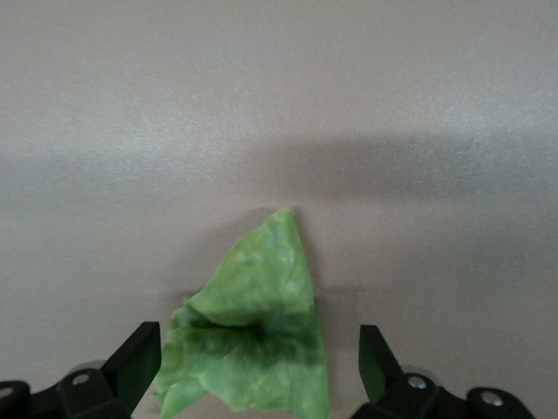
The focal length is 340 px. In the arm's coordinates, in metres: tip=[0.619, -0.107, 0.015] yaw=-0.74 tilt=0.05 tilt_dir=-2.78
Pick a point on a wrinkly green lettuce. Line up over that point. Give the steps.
Wrinkly green lettuce: pixel (245, 344)
Spot straight below the gripper: (261, 336)
Gap right in the picture ≈ -0.008 m
Gap up in the picture ≈ -0.003 m
Picture right, in the arm's axes = (cos(yaw), sin(yaw)) = (cos(-0.74), sin(-0.74)) = (0.738, -0.674)
Picture up, in the arm's axes = (-sin(yaw), cos(yaw)) = (0.674, 0.738)
Move = gap right × picture right + gap up × picture up = -0.008 × (0.738, -0.674) + (-0.003) × (0.674, 0.738) = (-0.008, 0.003) m
Target = tip + move = (0.619, -0.107) + (-0.008, 0.003) = (0.611, -0.104) m
Distance to move = √((-0.008)² + 0.003²) = 0.009 m
Lined up before moving (within 0.02 m)? 0.009 < 0.02, so yes
